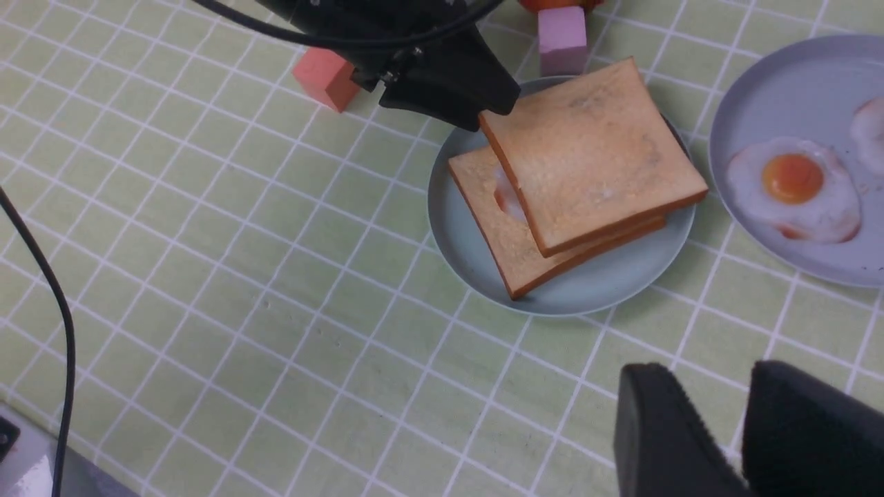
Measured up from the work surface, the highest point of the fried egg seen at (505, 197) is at 0.024 meters.
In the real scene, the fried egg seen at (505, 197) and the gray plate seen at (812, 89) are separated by 0.231 meters, point to point.
